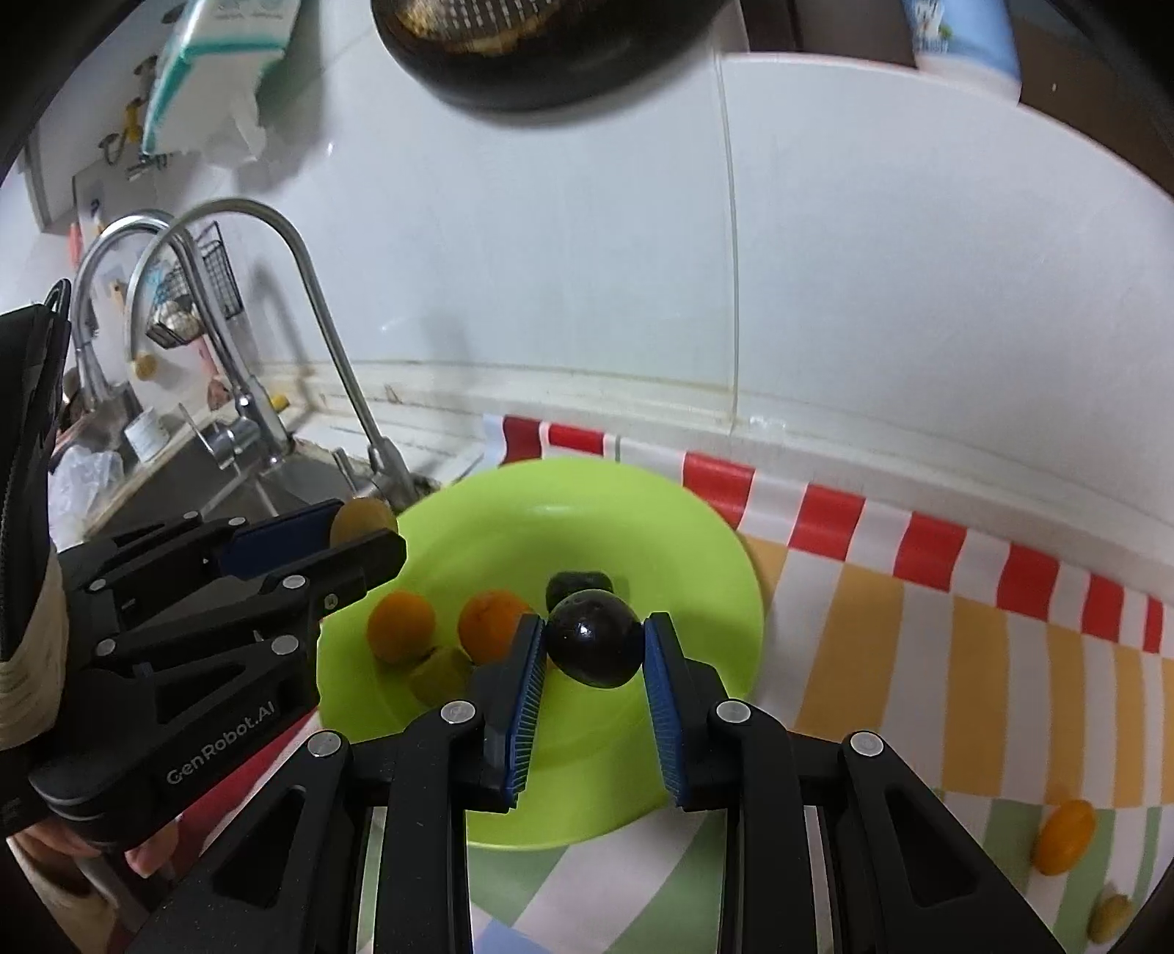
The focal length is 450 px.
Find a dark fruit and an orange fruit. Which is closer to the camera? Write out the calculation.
Dark fruit: at (593, 630), depth ≈ 10.4 cm
Orange fruit: at (401, 624), depth ≈ 18.9 cm
Comparison: 10.4 < 18.9
Closer: dark fruit
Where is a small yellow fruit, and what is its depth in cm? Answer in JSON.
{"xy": [365, 514], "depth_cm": 16.1}
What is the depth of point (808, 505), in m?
0.230
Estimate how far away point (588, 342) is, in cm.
26.8
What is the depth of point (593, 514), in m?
0.254
